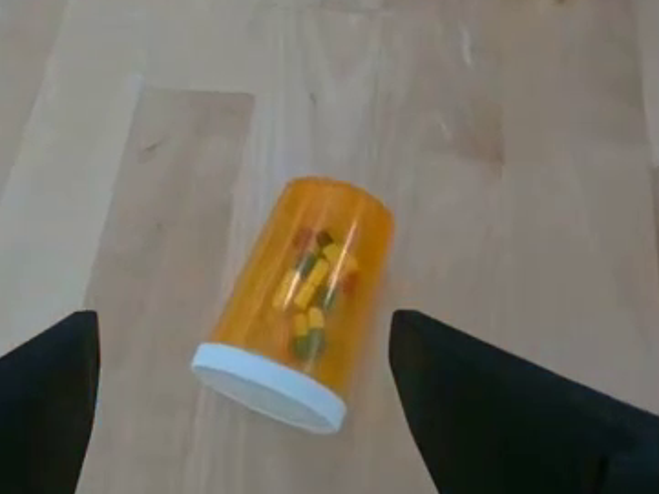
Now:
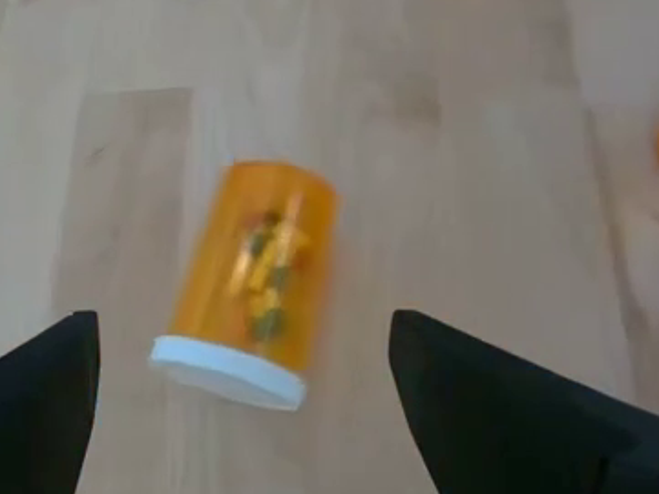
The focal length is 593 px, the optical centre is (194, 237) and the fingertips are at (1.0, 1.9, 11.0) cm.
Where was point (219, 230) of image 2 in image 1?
[274, 244]
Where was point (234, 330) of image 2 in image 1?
[279, 345]
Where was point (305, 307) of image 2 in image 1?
[350, 330]
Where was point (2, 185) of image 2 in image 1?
[51, 169]
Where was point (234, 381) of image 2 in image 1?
[275, 397]
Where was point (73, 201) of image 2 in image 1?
[122, 195]
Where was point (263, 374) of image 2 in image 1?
[306, 393]
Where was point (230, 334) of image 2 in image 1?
[276, 349]
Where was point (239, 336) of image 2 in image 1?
[284, 352]
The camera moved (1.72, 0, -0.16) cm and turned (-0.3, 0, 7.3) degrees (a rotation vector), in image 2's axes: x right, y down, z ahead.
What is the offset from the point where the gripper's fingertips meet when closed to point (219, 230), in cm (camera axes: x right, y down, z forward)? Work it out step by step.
Same point in image 1: (274, 244)
Lens distortion: small
Without the rotation = (274, 244) rotated by (0.3, 0, -7.3) degrees = (274, 231)
Parallax in x = 274 - 219 = 55 px
Pixels from centre = 274 - 194 = 80 px
Depth = (focal length * move right - pixels from centre * move ahead) / parallax = (593 * 1.72 - 80 * (-0.16)) / 55 = (1019.96 - (-12.8)) / 55 = 1032.76 / 55 = 18.8 cm
Right of the camera = (x - centre x) * depth / focal length = (219 - 194) * 18.8 / 593 = 0.8 cm
Down from the camera = (y - centre y) * depth / focal length = (230 - 237) * 18.8 / 593 = -0.2 cm
Offset = (right, down, depth) - fingertips = (0.8, -0.2, 18.8) - (1.0, 1.9, 11.0) = (-0.2, -2.1, 7.8) cm
Is that point where the fingertips would close? no
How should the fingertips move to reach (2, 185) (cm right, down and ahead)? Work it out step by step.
Same point in image 1: (51, 169)
Lens distortion: small
Without the rotation = (51, 169) rotated by (0.3, 0, -7.3) degrees = (43, 185)
Parallax in x = 43 - 2 = 41 px
Pixels from centre = 43 - 194 = -151 px
Depth = (focal length * move right - pixels from centre * move ahead) / parallax = (593 * 1.72 - (-151) * (-0.16)) / 41 = (1019.96 - 24.16) / 41 = 995.8 / 41 = 24.3 cm
Right of the camera = (x - centre x) * depth / focal length = (2 - 194) * 24.3 / 593 = -7.9 cm
Down from the camera = (y - centre y) * depth / focal length = (185 - 237) * 24.3 / 593 = -2.1 cm
Offset = (right, down, depth) - fingertips = (-7.9, -2.1, 24.3) - (1.0, 1.9, 11.0) = (-8.9, -4.0, 13.3) cm
Is that point where the fingertips would close? no
